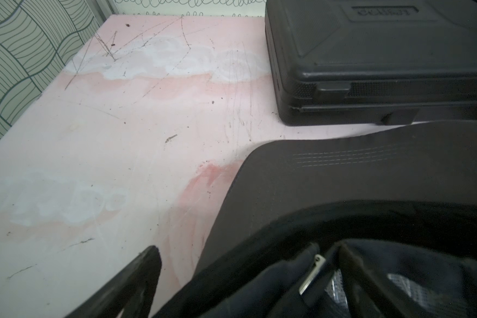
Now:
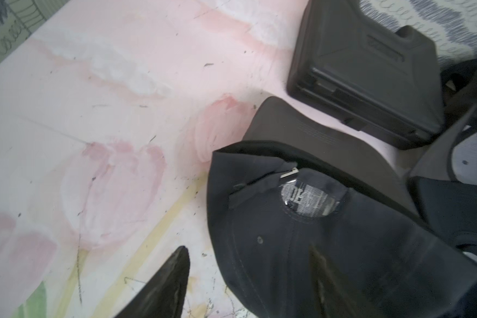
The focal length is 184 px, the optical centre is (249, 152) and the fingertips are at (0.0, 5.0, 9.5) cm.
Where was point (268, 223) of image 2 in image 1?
out of view
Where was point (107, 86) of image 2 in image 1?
[33, 234]
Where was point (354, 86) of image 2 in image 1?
[375, 68]
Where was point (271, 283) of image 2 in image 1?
out of view
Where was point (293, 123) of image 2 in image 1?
[307, 162]
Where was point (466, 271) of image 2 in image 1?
out of view
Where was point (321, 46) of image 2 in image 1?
[299, 45]
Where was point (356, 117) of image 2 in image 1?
[397, 107]
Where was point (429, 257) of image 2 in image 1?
out of view
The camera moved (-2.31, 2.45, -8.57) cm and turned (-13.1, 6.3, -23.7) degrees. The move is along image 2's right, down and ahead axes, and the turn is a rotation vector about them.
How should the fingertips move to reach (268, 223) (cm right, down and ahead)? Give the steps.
Same point in image 1: out of view, so can't triangulate
Depth by eye ≈ 20.2 cm
Right of the camera ≈ 2.1 cm
Down from the camera ≈ 7.4 cm
Offset = (right, down, depth) − fingertips = (2.1, 7.4, 20.2) − (0.0, 5.0, 9.5) = (2.1, 2.4, 10.7) cm
Between the fingers? no
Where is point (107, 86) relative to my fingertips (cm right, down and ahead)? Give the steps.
Same point in image 1: (33, 234)
Lens distortion: small
With the camera's turn undone = (33, 234) rotated by (13.1, -6.3, 23.7) degrees = (-26, 90)
Shift in x = -26 − 107 = -133 px
Pixels from centre = -26 − 249 = -275 px
Depth = (focal length × move right − pixels from centre × move ahead) ÷ shift = (184 × (-2.31) − (-275) × (-8.57)) ÷ (-133) = (-425.04 − 2356.75) ÷ (-133) = -2781.79 ÷ (-133) = 20.9 cm
Right of the camera ≈ -16.2 cm
Down from the camera ≈ -7.0 cm
Offset = (right, down, depth) − fingertips = (-16.2, -7.0, 20.9) − (0.0, 5.0, 9.5) = (-16.2, -12.0, 11.4) cm
Between the fingers? no
